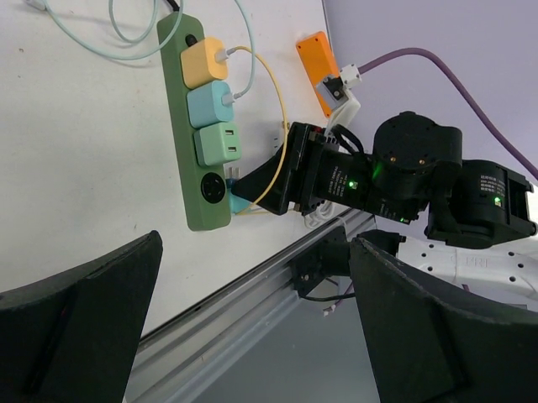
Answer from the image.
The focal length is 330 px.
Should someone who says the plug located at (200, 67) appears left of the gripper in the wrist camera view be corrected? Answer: No.
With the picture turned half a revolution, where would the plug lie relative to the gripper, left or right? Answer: Right.
